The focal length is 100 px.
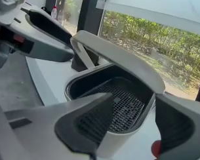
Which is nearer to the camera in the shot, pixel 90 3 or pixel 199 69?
pixel 199 69

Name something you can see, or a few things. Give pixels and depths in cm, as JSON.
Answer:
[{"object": "container", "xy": [127, 107], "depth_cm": 26.5}]

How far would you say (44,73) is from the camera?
0.514 meters

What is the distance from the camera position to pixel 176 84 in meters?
0.400

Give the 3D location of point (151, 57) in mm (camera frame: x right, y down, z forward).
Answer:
(256, -106, 447)

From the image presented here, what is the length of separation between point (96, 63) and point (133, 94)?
0.287m

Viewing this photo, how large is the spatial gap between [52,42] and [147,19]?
413 millimetres

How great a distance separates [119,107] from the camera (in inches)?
10.44

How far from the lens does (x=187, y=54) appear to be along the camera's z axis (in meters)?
0.310

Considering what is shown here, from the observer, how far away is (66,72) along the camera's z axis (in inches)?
21.80

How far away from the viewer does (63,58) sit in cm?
14.8

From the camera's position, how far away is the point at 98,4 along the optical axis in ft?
1.563

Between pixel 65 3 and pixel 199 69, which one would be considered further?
pixel 65 3

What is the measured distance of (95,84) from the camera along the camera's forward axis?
30.9 centimetres

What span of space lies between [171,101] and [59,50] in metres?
0.146

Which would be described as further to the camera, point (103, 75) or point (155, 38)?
point (155, 38)

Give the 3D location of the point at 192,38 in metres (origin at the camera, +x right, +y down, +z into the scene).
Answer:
(0.375, -0.150, 0.262)

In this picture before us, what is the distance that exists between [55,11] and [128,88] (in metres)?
1.179
